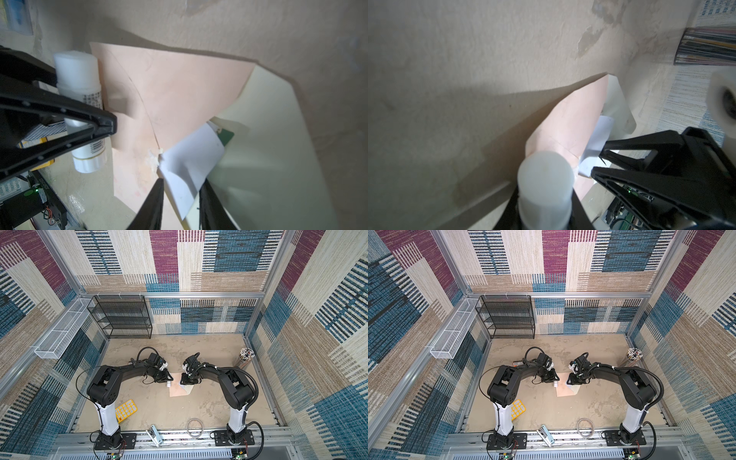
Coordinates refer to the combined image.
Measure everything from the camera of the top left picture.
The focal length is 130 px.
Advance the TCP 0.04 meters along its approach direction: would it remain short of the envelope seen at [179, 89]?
No

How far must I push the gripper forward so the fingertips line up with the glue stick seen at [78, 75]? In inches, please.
0.9 inches

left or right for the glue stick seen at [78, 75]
Left

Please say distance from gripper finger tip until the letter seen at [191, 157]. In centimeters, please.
2.3 centimeters

